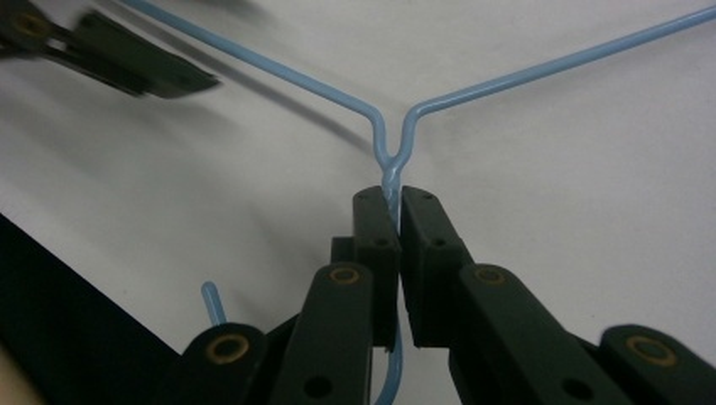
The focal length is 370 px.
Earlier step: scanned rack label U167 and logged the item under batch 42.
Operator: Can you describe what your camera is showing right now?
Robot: Dark gripper fingers are closed around the twisted neck of a blue wire hanger over a pale surface, with part of another dark gripper-like tool at the upper left.
Operator: Along the viewing direction, how far away is the hook at pixel (210,302)? I need it in metres. Tell me briefly.
Robot: 0.150 metres or so.
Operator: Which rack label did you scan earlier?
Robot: The rack label I scanned was U167.
Operator: Let me know the depth of the spot at (70,21). I need it in metres. Tell me briefly.
Robot: About 0.155 metres from the camera.
Operator: distance the hook at pixel (210,302) and the spot at (70,21)
I need it in metres. Answer in a sentence.
Robot: That's roughly 0.134 metres.
Operator: Judging by depth only, is the spot at (93,375) nearer to the viewer than the spot at (75,230)?
Robot: Nope
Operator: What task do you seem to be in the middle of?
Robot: Handling a clothes hanger
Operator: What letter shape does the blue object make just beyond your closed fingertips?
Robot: A Y shape
